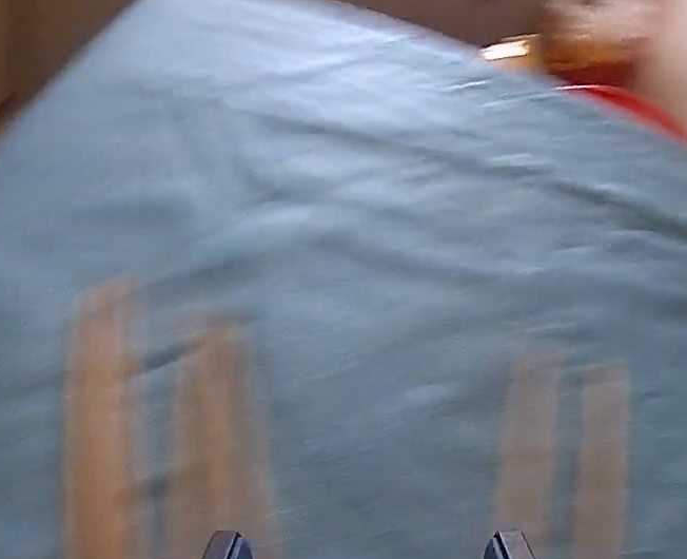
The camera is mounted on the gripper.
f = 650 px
Relative to the camera, point (358, 197) sits at a depth of 34.7cm.
The estimated depth of point (165, 403) from the camera is 21.9cm.
Ranking point (562, 522) and point (125, 156) by depth, the farther comes out as point (125, 156).
Relative to the camera, point (18, 161) sits at a depth of 29.6cm.
